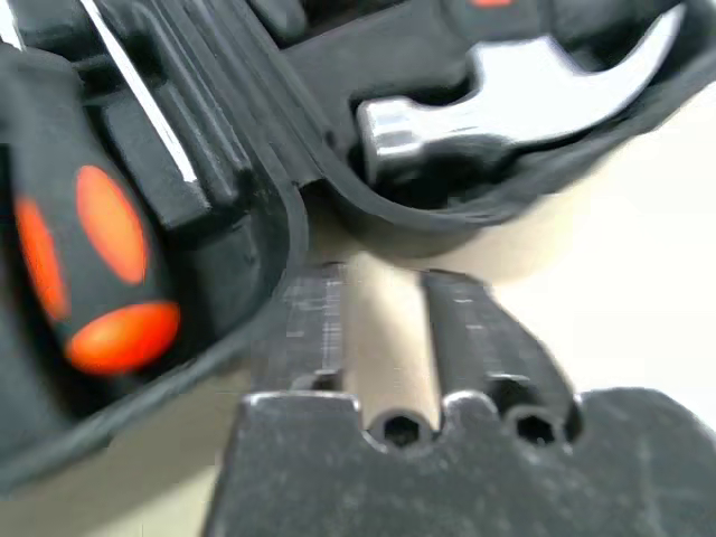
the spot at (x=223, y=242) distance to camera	13.7 centimeters
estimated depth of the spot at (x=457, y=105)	14.1 centimeters
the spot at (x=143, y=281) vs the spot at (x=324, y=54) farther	the spot at (x=324, y=54)
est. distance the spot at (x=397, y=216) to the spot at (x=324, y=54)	6.5 centimeters
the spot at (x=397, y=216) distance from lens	11.6 centimeters
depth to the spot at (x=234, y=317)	13.2 centimeters
